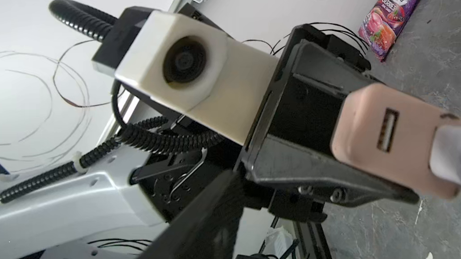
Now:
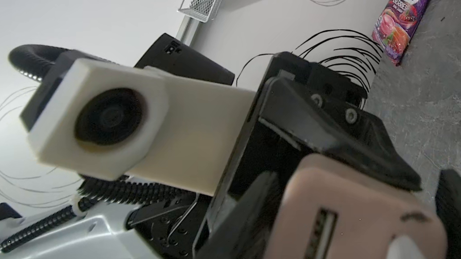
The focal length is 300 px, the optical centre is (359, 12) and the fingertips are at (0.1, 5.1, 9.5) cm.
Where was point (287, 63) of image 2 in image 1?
[308, 34]
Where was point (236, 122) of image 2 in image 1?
[264, 82]
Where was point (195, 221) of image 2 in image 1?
[203, 182]
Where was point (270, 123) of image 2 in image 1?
[305, 77]
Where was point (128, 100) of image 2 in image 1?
[195, 49]
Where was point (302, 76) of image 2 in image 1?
[322, 45]
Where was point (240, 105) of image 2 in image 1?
[268, 67]
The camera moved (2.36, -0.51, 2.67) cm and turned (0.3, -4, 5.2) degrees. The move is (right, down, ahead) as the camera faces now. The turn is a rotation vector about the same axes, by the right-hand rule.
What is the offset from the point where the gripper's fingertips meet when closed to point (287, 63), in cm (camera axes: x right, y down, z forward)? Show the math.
Same point in image 1: (308, 34)
Lens distortion: small
Corrected for the turn = (308, 34) rotated by (-0.3, 4, -5.2) degrees = (332, 39)
Disparity in x = 332 - 287 = 45 px
Pixels from centre = 332 - 359 = -27 px
Depth = (focal length × move right - pixels from centre × move ahead) / disparity = (300 × 2.36 - (-27) × 2.67) / 45 = (708 - (-72.09)) / 45 = 780.09 / 45 = 17.3 cm
Right of the camera ≈ -4.2 cm
Down from the camera ≈ 2.7 cm
Offset = (right, down, depth) - fingertips = (-4.2, 2.7, 17.3) - (0.1, 5.1, 9.5) = (-4.3, -2.4, 7.8) cm
Between the fingers? no
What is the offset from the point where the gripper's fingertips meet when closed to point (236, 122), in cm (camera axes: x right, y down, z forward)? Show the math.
Same point in image 1: (264, 82)
Lens distortion: small
Corrected for the turn = (264, 82) rotated by (-0.3, 4, -5.2) degrees = (293, 90)
Disparity in x = 293 - 236 = 57 px
Pixels from centre = 293 - 359 = -66 px
Depth = (focal length × move right - pixels from centre × move ahead) / disparity = (300 × 2.36 - (-66) × 2.67) / 57 = (708 - (-176.22)) / 57 = 884.22 / 57 = 15.5 cm
Right of the camera ≈ -6.4 cm
Down from the camera ≈ 5.3 cm
Offset = (right, down, depth) - fingertips = (-6.4, 5.3, 15.5) - (0.1, 5.1, 9.5) = (-6.5, 0.2, 6.0) cm
Between the fingers? no
